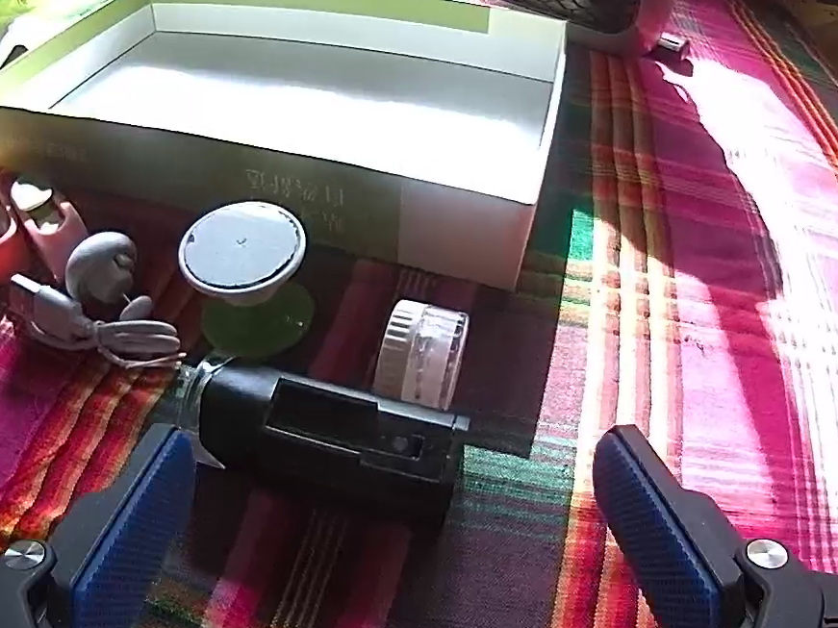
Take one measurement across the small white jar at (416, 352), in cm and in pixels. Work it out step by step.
Physical size ≈ 2.0 cm
Opposite edges: (380, 344), (461, 363)
Size in the image = √((461 - 380)² + (363 - 344)²) = 83 px
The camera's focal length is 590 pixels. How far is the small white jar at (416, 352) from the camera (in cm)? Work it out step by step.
Depth = focal length · physical size / size in the image = 590 · 2.0 / 83 = 14.2 cm
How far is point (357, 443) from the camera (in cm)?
12.6
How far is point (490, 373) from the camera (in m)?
0.162
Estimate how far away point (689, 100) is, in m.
0.279
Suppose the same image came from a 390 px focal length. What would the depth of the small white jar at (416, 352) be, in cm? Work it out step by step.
Depth = focal length · physical size / size in the image = 390 · 2.0 / 83 = 9.4 cm
